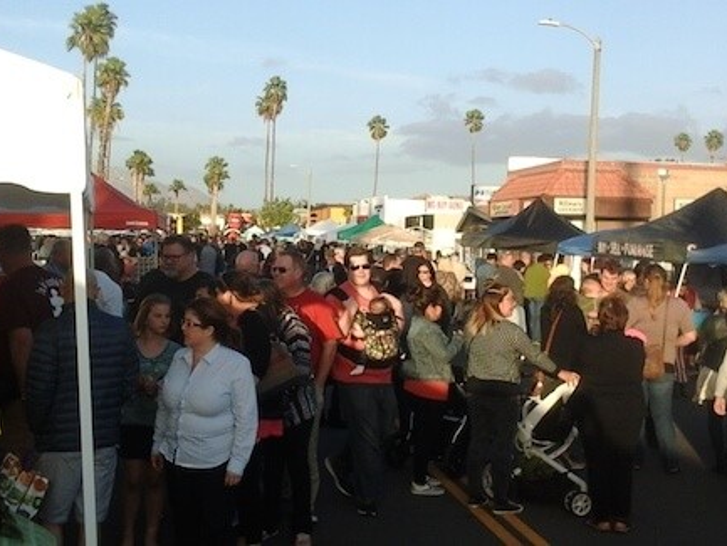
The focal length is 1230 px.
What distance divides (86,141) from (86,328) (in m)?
0.84

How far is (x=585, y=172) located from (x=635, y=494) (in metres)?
35.0

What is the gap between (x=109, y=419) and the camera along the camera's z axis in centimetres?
641

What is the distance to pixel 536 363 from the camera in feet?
29.0

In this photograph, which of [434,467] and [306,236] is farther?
[306,236]

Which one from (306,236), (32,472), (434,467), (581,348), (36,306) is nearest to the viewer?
(32,472)

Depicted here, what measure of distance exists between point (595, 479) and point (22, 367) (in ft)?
13.5

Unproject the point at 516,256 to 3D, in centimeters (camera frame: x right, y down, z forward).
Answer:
(310, -34, 2499)

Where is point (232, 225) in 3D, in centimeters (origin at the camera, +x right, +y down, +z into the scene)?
(-786, -282, 7396)

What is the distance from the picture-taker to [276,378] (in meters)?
7.22

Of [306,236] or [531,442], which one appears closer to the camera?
[531,442]

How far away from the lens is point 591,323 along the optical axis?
9042 millimetres

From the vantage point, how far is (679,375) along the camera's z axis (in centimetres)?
1250

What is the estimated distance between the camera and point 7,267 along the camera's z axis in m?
7.53

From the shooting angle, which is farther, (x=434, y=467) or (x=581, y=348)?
(x=434, y=467)

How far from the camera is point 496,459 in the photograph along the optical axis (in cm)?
900

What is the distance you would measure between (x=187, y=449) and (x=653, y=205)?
137 feet

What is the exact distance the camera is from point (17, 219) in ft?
56.0

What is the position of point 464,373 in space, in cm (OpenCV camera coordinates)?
(82, 82, 1008)

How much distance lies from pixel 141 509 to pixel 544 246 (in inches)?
638

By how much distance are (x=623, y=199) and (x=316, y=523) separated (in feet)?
125

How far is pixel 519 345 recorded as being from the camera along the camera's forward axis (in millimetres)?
8864

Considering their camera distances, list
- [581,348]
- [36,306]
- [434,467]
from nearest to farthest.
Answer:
[36,306], [581,348], [434,467]
